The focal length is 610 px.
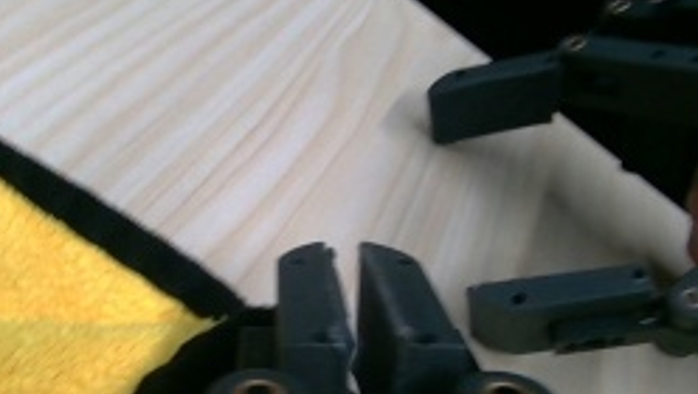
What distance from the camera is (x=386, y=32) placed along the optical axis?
248 mm

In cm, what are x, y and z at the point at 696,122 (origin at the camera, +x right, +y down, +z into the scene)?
(9.9, -2.1, 18.8)

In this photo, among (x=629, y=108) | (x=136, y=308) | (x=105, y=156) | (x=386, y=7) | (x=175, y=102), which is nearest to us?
(x=136, y=308)

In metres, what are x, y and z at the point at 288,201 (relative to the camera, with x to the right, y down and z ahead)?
(-0.016, 0.001, 0.161)

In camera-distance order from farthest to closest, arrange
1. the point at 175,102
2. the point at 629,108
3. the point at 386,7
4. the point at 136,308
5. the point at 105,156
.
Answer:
the point at 386,7 > the point at 629,108 > the point at 175,102 > the point at 105,156 > the point at 136,308

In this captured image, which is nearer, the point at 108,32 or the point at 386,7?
the point at 108,32

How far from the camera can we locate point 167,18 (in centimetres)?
18.2

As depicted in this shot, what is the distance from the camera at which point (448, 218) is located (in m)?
0.19

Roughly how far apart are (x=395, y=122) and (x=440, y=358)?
144 mm

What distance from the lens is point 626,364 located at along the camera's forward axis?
0.19 meters

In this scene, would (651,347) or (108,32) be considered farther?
(651,347)

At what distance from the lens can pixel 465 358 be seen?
0.08 metres

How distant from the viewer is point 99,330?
10.9 centimetres

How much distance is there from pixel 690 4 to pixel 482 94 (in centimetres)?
6.4

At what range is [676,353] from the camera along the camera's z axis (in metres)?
0.14

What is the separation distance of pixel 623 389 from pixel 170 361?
142 mm

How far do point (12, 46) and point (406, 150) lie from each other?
0.390 feet

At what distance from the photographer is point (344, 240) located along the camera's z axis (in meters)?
0.16

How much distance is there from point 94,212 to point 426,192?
106mm

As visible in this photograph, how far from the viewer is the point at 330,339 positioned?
0.258ft

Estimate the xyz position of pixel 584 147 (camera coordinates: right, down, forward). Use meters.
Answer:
(0.099, -0.020, 0.274)

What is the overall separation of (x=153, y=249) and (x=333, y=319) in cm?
5.6

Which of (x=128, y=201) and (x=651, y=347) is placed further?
(x=651, y=347)
